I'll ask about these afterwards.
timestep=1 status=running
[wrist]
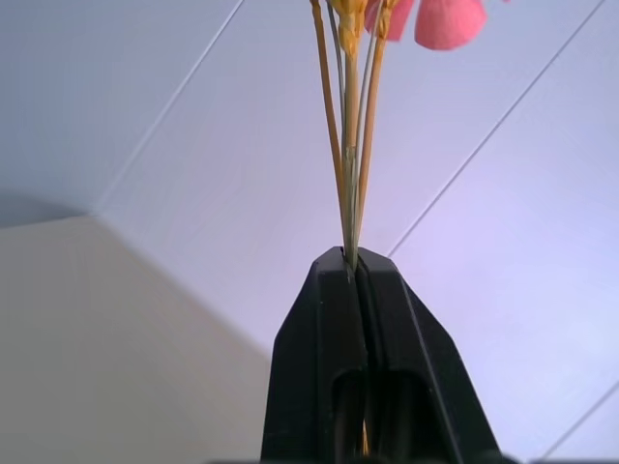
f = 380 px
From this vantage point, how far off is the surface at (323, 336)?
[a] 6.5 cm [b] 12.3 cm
[a] 6.5 cm
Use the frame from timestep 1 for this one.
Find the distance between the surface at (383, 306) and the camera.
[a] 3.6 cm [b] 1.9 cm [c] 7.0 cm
[c] 7.0 cm
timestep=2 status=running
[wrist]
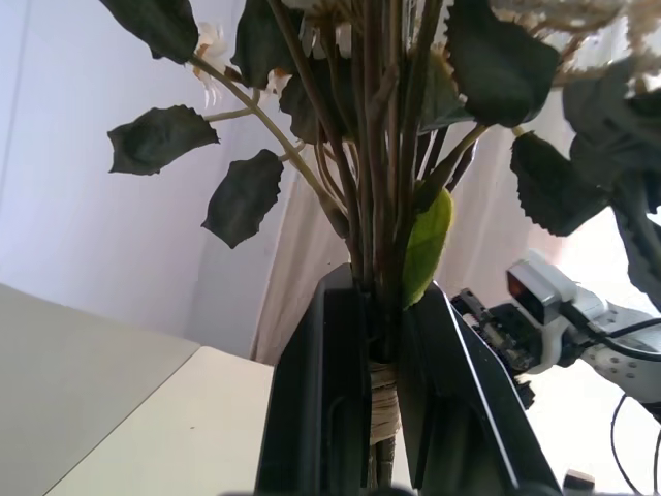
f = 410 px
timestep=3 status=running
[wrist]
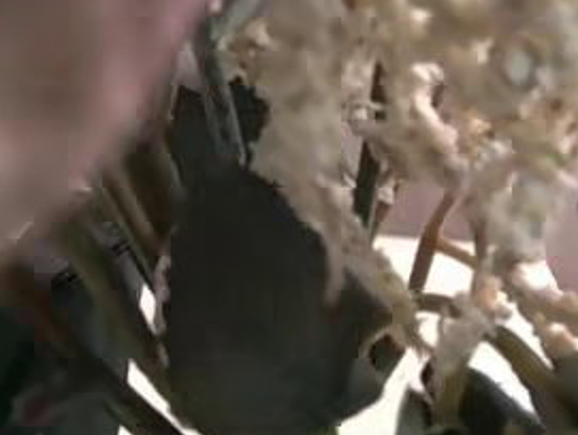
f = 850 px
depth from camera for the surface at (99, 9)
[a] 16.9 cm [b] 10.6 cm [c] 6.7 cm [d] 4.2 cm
[c] 6.7 cm
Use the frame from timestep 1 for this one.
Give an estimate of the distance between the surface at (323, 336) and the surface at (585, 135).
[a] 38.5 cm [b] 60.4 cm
[b] 60.4 cm
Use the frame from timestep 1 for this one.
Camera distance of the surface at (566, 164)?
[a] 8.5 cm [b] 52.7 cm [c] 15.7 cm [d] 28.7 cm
[b] 52.7 cm
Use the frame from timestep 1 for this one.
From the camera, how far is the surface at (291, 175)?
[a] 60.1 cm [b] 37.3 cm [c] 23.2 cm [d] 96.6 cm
[a] 60.1 cm
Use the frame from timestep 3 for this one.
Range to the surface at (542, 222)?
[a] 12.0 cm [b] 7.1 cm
[b] 7.1 cm
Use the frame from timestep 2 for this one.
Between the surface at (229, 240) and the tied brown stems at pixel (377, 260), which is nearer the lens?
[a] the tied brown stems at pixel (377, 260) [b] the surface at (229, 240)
[a] the tied brown stems at pixel (377, 260)
